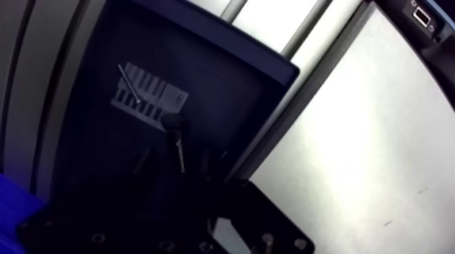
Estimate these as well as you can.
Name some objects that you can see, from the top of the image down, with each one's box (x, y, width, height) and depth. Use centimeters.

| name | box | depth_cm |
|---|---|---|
| gray slotted plate | [110, 62, 78, 69] | 18.1 |
| black handled tool | [161, 113, 25, 60] | 18.2 |
| metal screw | [91, 232, 15, 12] | 7.9 |

